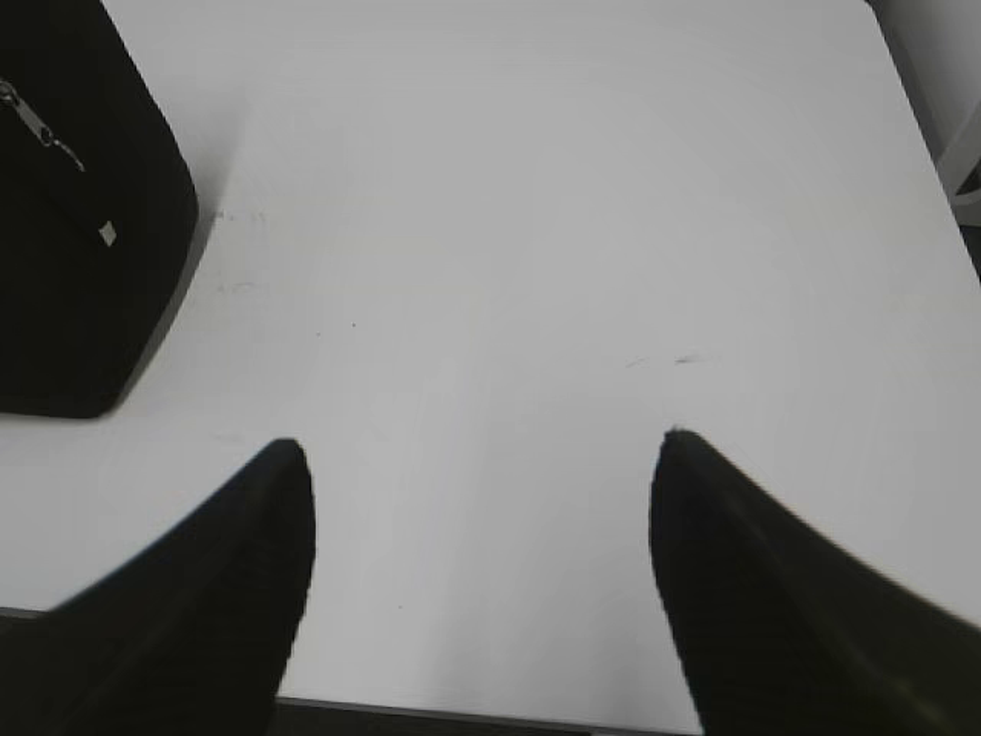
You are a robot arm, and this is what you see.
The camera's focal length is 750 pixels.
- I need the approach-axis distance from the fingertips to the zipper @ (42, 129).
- about 23.3 cm
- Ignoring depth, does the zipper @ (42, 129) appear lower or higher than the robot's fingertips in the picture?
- higher
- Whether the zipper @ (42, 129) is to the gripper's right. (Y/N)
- N
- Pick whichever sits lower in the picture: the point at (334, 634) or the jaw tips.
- the point at (334, 634)
